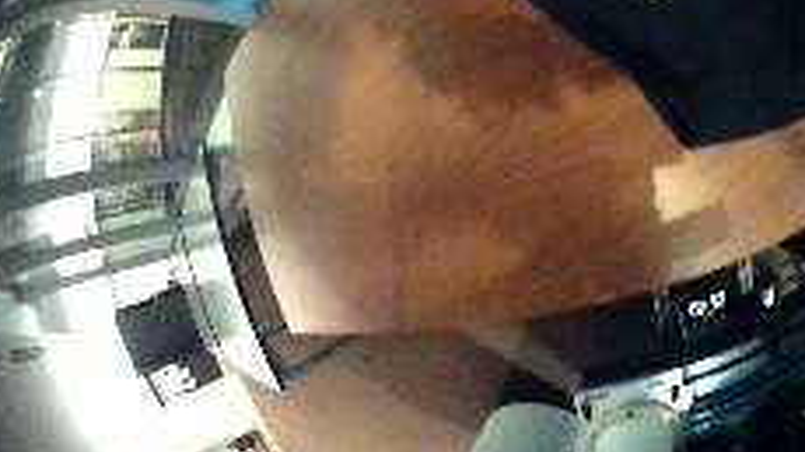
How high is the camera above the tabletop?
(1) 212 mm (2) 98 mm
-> 1
